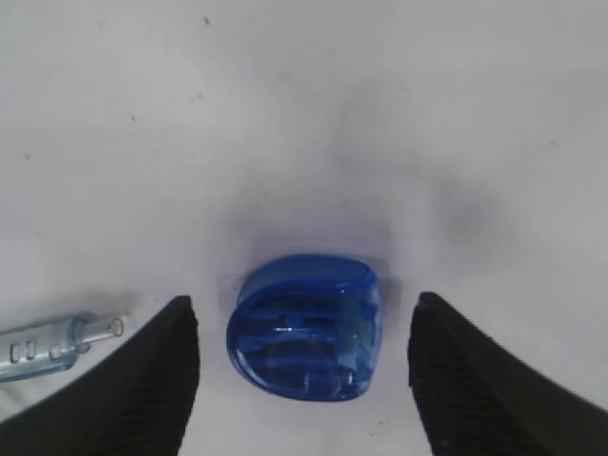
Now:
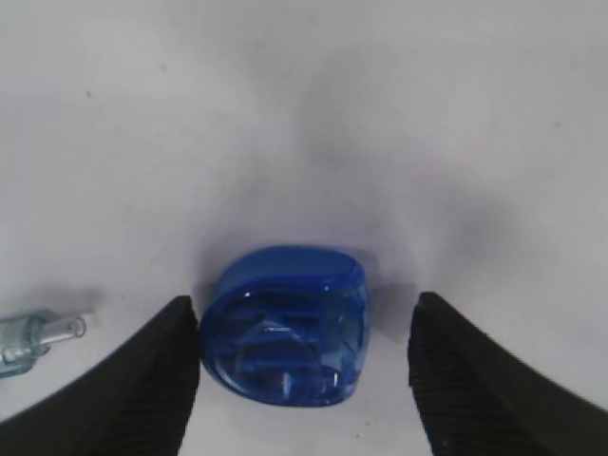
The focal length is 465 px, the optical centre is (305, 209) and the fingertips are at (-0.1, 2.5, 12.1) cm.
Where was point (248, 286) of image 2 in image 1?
[270, 289]
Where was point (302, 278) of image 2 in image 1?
[320, 282]
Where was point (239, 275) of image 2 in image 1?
[262, 279]
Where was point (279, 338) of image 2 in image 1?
[300, 337]
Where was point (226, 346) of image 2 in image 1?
[251, 344]
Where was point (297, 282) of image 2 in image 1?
[316, 286]
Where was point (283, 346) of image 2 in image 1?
[303, 345]
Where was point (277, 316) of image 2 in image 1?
[298, 317]
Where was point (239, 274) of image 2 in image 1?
[262, 278]
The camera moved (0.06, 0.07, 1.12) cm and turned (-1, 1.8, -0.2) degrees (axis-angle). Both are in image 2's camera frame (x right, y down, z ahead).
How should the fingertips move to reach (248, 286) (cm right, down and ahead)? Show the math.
In image 1: (270, 289)
Lens distortion: small
With the camera's turn undone = (270, 289) rotated by (1, -1.8, 0.2) degrees = (255, 281)
Parallax in x = 255 − 248 = 7 px, too small to triangulate
Depth by eye ≈ 10.8 cm
Right of the camera = (x − centre x) × depth ÷ focal length = (248 − 305) × 10.8 ÷ 465 = -1.3 cm
Down from the camera = (y − centre y) × depth ÷ focal length = (286 − 209) × 10.8 ÷ 465 = 1.8 cm
Offset = (right, down, depth) − fingertips = (-1.3, 1.8, 10.8) − (-0.1, 2.5, 12.1) = (-1.2, -0.7, -1.3) cm
Would closing now pinch that exact spot? maybe
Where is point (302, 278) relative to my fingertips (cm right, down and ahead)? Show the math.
In image 1: (320, 282)
Lens distortion: small
With the camera's turn undone = (320, 282) rotated by (1, -1.8, 0.2) degrees = (305, 274)
Parallax in y = 274 − 278 = -4 px, too small to triangulate
Depth by eye ≈ 10.7 cm
Right of the camera = (x − centre x) × depth ÷ focal length = (302 − 305) × 10.7 ÷ 465 = -0.1 cm
Down from the camera = (y − centre y) × depth ÷ focal length = (278 − 209) × 10.7 ÷ 465 = 1.6 cm
Offset = (right, down, depth) − fingertips = (-0.1, 1.6, 10.7) − (-0.1, 2.5, 12.1) = (0.0, -0.9, -1.4) cm
Would closing now pinch that exact spot? maybe
